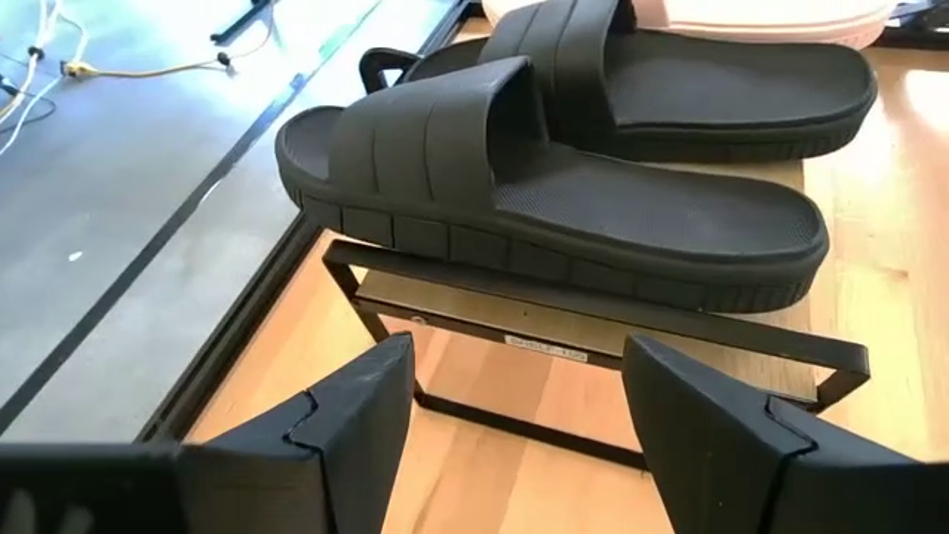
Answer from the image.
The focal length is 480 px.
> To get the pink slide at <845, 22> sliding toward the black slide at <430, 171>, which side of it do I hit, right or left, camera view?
Right
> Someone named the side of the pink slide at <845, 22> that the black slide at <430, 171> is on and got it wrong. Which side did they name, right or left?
Right
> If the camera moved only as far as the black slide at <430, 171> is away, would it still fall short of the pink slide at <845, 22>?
Yes
